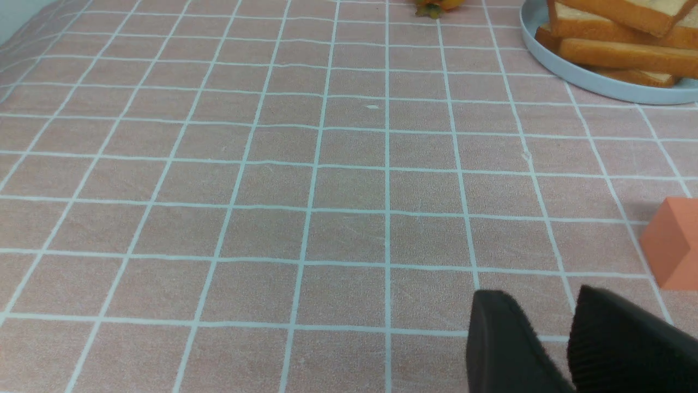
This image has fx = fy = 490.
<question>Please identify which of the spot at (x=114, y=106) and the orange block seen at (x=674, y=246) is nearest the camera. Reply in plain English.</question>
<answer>When the spot at (x=114, y=106) and the orange block seen at (x=674, y=246) are compared by distance to the camera, the closer is the orange block seen at (x=674, y=246).</answer>
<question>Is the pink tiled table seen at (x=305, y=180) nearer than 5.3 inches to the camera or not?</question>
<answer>No</answer>
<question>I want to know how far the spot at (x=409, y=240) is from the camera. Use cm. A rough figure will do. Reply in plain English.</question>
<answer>Relative to the camera, the spot at (x=409, y=240) sits at a depth of 29 centimeters.</answer>
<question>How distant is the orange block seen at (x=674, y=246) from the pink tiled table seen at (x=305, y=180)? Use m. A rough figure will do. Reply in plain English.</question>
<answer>As the crow flies, the pink tiled table seen at (x=305, y=180) to the orange block seen at (x=674, y=246) is 0.21 meters.</answer>
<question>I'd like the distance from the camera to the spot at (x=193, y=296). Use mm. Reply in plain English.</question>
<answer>From where the picture was taken, the spot at (x=193, y=296) is about 261 millimeters away.</answer>
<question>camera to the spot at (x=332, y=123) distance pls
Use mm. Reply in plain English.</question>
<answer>The spot at (x=332, y=123) has a depth from the camera of 362 millimeters.</answer>
